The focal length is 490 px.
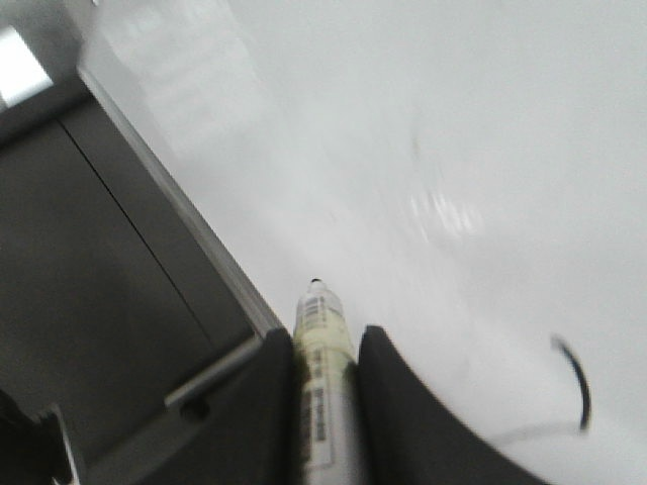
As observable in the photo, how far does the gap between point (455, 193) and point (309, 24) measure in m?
0.183

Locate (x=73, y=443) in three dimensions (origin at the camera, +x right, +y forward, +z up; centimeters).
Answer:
(-22.8, 44.8, -18.9)

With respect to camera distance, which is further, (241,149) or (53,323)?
(53,323)

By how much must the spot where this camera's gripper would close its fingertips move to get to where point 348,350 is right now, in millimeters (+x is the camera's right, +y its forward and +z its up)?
(4, -16, 8)

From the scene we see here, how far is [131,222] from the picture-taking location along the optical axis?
104.1 centimetres

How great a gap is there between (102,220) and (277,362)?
102.3 cm

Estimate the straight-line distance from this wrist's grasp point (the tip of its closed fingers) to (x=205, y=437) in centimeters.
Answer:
4.9

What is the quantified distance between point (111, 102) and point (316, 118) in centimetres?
42.9

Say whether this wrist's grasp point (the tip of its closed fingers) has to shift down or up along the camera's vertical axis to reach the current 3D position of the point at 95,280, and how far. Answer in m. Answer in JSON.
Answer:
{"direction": "down", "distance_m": 0.073}

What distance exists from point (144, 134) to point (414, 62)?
406 millimetres

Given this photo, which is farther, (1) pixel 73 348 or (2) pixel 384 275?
(1) pixel 73 348

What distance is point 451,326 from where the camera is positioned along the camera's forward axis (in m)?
0.252

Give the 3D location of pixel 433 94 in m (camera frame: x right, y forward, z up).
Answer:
(0.058, 0.271, 0.075)

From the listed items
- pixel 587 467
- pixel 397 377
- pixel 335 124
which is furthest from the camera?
pixel 335 124

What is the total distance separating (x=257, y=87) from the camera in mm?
412

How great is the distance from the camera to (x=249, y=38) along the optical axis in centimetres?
42.6

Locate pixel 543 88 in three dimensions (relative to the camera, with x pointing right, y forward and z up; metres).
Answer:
(0.097, 0.224, 0.064)

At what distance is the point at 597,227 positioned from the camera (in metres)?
0.204

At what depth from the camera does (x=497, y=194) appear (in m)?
0.238

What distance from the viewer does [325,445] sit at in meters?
0.076

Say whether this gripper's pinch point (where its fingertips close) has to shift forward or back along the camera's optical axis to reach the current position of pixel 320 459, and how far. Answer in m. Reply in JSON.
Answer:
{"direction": "back", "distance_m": 0.043}

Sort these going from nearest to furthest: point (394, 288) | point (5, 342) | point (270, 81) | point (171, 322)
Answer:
point (394, 288), point (270, 81), point (5, 342), point (171, 322)

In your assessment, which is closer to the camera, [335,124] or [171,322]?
[335,124]

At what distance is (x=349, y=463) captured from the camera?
75 millimetres

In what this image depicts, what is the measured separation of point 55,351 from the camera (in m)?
1.132

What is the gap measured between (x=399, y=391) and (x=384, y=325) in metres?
0.204

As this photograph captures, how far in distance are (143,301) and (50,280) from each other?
206 millimetres
